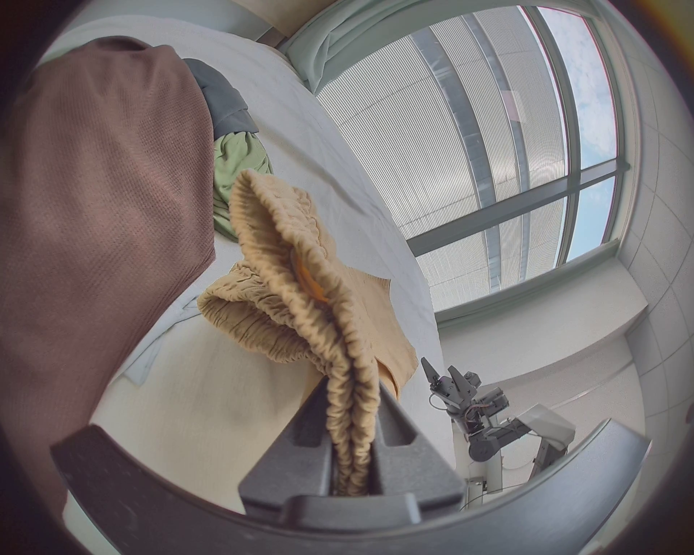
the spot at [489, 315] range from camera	174.1 centimetres.
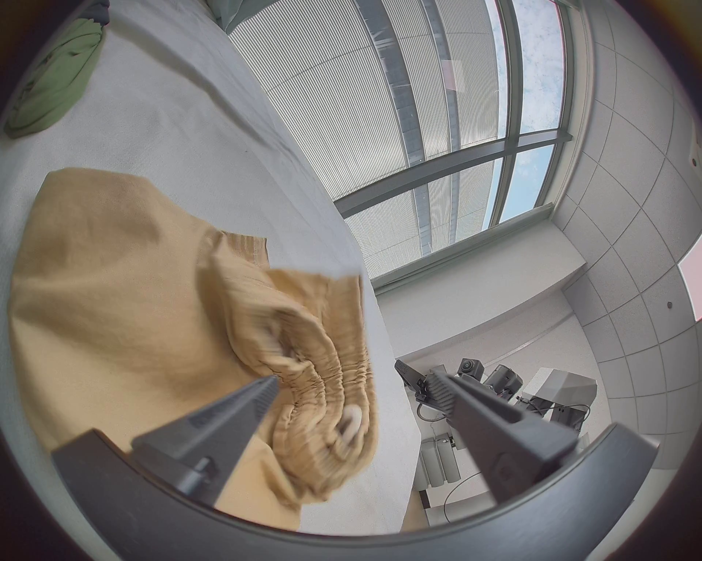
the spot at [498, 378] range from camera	23.9 centimetres.
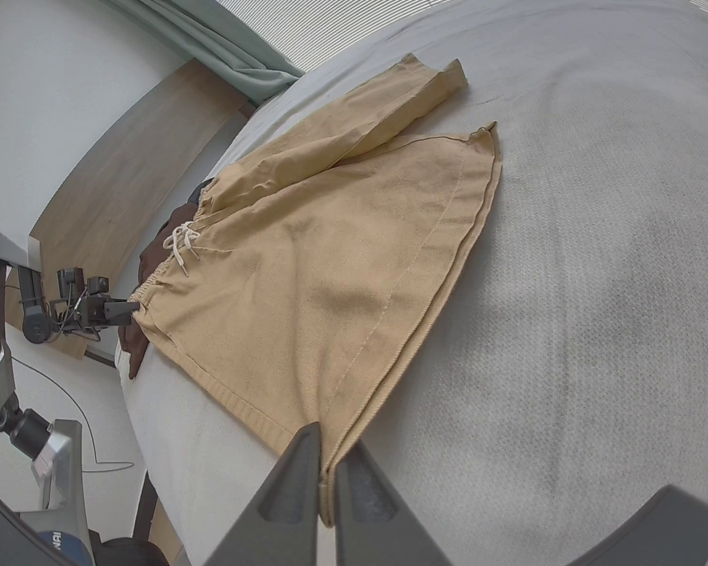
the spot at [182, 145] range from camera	87.8 centimetres.
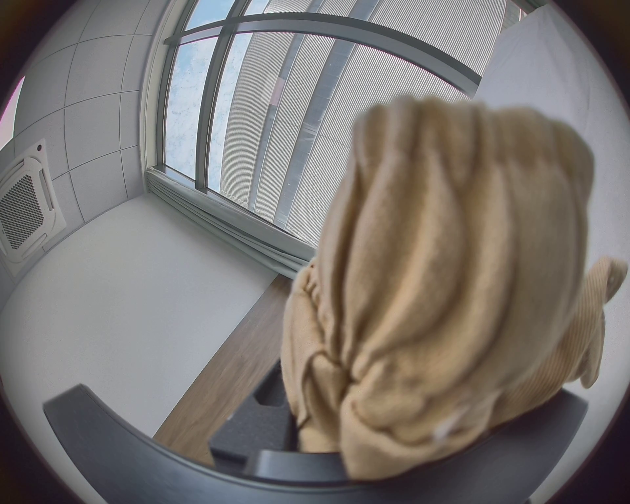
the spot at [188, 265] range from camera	111.3 centimetres.
